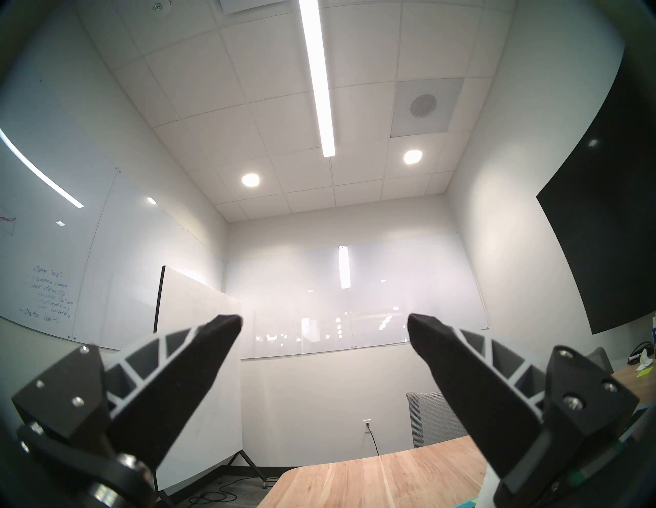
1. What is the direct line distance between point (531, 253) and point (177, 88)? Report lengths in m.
around 3.09 m
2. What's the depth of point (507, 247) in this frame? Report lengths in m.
around 2.12 m
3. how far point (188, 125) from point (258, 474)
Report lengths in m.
around 3.27 m
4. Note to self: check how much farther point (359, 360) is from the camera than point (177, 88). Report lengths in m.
around 0.85 m
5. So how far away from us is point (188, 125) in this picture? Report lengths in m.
around 2.04 m
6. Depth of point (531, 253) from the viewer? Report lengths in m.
around 1.80 m
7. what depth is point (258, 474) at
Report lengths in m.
around 2.01 m
